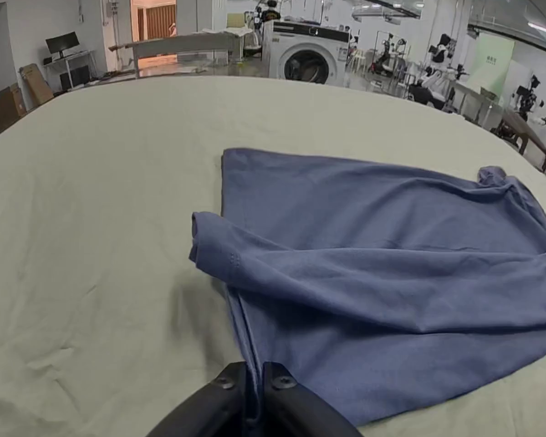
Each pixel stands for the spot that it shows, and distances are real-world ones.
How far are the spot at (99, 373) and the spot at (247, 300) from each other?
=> 108 millimetres.
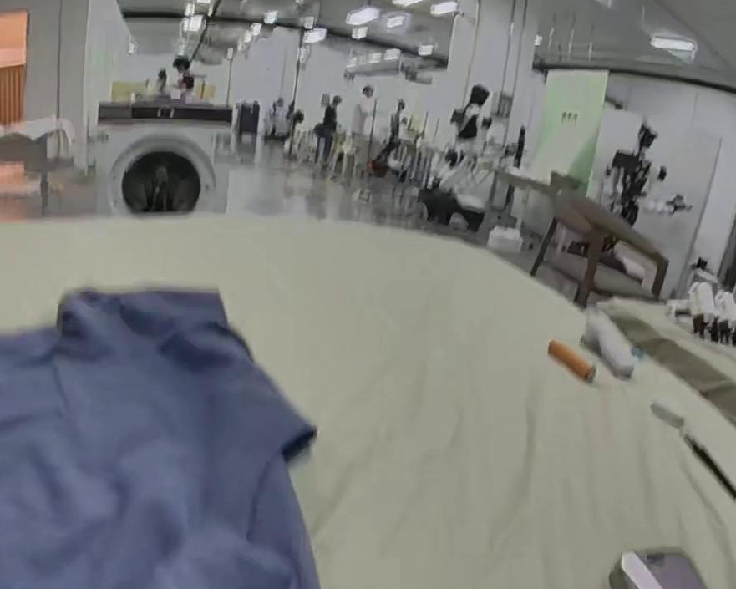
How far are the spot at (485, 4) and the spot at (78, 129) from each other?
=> 6109 millimetres.
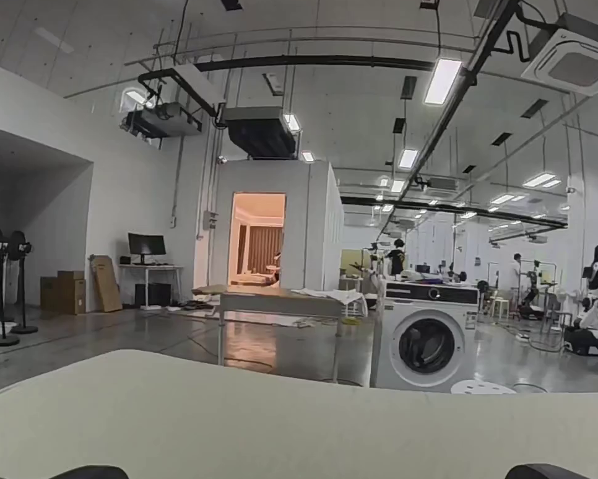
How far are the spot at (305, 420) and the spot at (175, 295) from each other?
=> 6420 millimetres.
